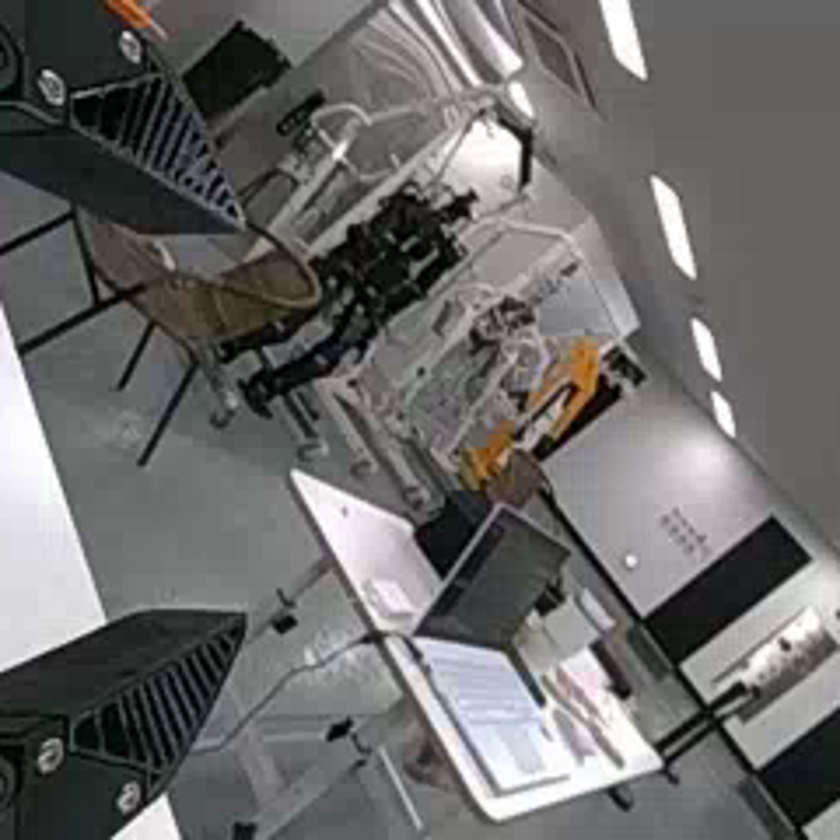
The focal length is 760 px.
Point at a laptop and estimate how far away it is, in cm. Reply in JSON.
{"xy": [512, 558], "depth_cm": 121.2}
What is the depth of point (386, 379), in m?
5.60
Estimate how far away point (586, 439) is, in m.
8.49
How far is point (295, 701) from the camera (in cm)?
216.7
